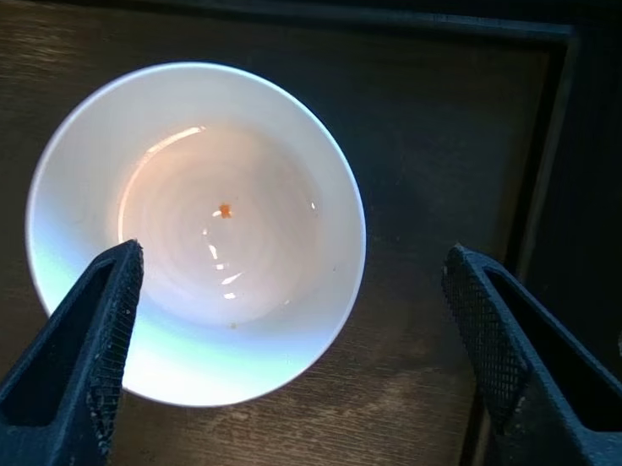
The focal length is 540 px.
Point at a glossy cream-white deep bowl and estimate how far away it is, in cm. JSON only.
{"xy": [193, 166], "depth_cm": 22.9}
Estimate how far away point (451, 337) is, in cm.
23.4
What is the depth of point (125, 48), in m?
0.231
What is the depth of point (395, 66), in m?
0.219
